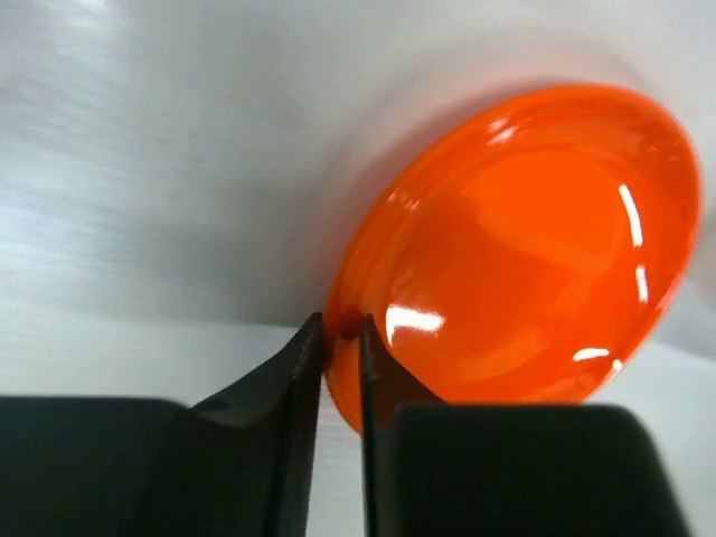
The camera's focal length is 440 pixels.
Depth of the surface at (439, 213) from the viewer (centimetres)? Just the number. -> 14.3
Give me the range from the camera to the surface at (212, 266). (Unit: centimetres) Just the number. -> 12.8
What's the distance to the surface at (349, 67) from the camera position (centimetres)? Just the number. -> 11.3
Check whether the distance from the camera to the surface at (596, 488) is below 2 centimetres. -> no
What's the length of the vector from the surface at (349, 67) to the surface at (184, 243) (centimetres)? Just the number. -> 6.5
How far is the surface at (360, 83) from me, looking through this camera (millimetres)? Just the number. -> 116
